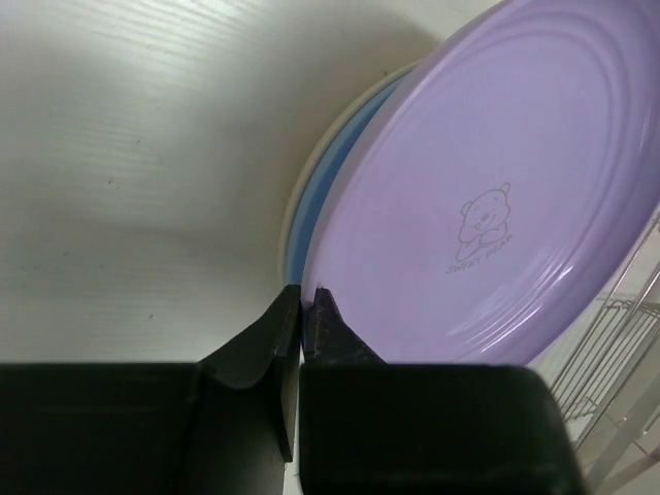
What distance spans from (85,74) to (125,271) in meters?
0.084

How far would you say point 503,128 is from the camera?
16.0cm

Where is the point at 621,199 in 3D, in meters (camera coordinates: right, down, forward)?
(0.151, -0.026, 0.202)

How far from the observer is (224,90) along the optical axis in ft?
0.561

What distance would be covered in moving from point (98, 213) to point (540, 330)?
0.233 metres

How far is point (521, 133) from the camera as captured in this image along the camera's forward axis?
0.167 metres

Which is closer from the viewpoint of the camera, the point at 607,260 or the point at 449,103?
the point at 449,103

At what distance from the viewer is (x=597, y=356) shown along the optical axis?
1.841ft

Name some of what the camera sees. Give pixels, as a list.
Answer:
- blue plate (319, 197)

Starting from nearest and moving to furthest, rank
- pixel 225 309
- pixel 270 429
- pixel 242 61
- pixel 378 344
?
pixel 270 429
pixel 242 61
pixel 378 344
pixel 225 309

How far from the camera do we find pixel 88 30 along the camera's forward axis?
0.140 metres

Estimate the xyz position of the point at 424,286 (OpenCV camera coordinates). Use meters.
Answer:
(0.048, 0.016, 0.191)

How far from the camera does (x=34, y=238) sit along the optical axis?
161mm

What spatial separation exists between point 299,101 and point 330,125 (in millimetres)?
21

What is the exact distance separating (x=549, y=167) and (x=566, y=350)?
0.384 metres

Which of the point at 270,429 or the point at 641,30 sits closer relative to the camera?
the point at 270,429

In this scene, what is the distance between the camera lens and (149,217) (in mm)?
179

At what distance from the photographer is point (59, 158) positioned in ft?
0.500
